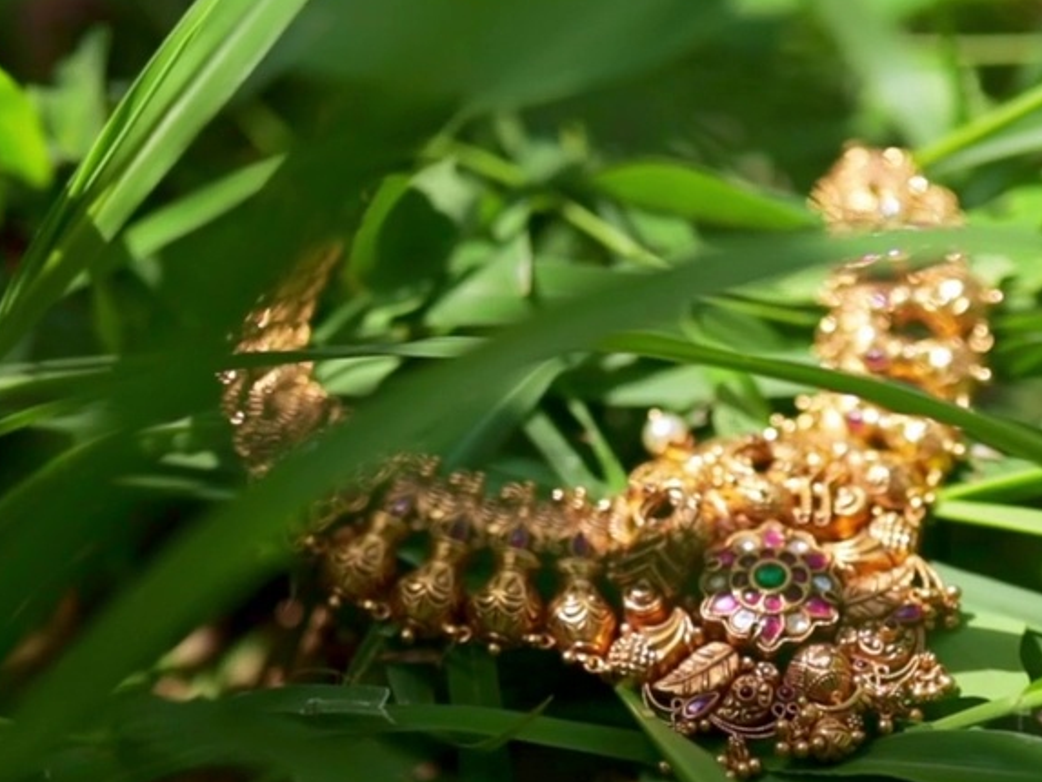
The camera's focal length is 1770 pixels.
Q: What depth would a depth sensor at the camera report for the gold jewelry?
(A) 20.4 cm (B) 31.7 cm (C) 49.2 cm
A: (B) 31.7 cm
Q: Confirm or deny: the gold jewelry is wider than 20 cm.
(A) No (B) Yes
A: (A) No
